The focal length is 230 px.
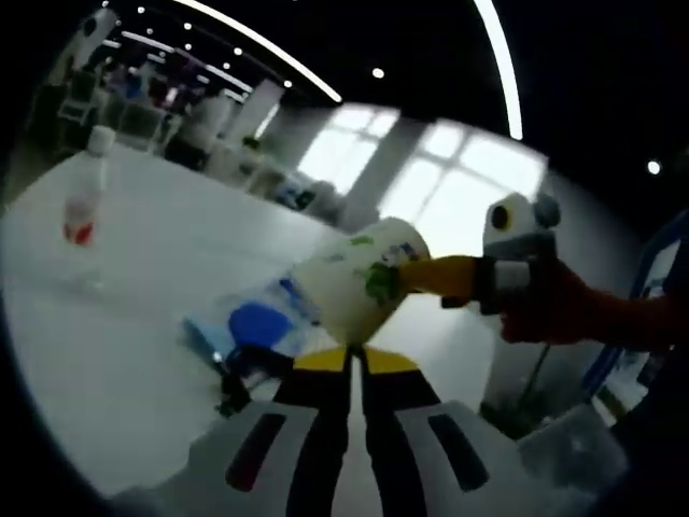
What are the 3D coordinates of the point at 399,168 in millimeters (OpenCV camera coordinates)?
(641, -1159, 2949)

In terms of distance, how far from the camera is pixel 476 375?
0.553m

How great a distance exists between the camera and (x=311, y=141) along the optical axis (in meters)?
4.326

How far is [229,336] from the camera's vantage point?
238mm

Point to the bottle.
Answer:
[81, 205]

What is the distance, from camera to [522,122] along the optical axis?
6.405 feet

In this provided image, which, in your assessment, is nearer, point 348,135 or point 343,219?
point 343,219

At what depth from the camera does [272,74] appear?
12.639 feet

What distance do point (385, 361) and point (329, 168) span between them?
4.053m

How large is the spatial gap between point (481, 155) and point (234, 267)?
2890 mm

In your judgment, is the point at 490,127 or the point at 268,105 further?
the point at 268,105

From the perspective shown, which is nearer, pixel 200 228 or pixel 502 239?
pixel 502 239

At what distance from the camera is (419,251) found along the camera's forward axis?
0.131m

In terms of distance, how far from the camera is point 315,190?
2715 mm

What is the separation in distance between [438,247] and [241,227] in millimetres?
2264

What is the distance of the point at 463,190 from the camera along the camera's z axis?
2386mm

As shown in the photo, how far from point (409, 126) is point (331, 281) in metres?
3.560

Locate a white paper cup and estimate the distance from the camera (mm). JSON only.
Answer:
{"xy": [355, 285], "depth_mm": 110}

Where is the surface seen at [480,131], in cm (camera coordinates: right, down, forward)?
(165.5, -157.2, 233.1)
